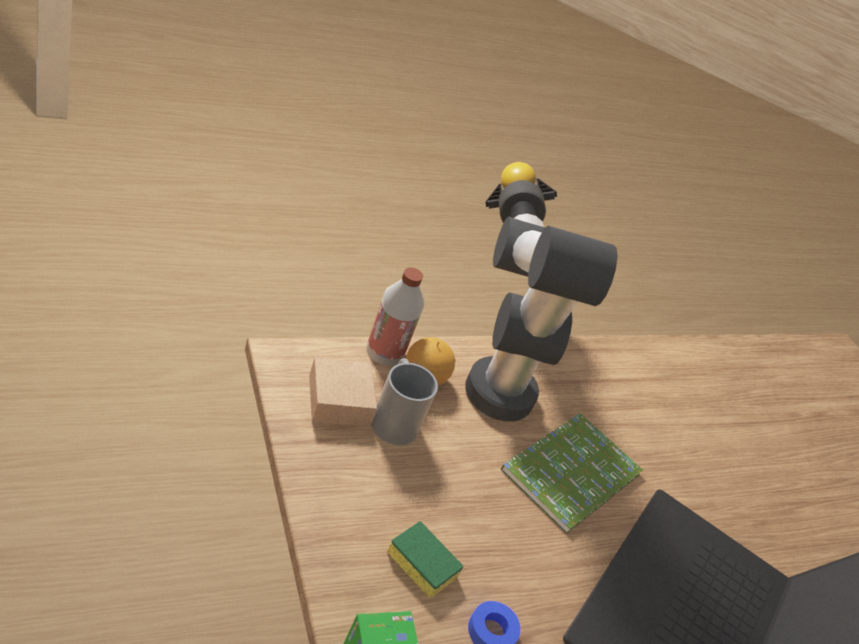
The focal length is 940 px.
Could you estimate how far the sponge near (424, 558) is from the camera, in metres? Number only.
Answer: 1.21
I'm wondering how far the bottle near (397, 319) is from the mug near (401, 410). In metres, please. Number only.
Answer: 0.16
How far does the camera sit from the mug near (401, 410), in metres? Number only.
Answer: 1.32
